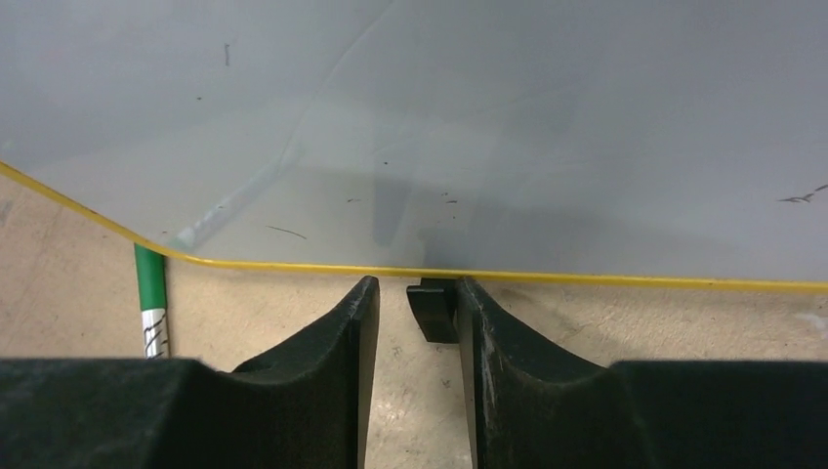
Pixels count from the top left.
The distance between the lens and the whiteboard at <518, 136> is 9.4 cm.
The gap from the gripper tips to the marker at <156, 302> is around 14.4 cm.
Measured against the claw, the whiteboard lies right.
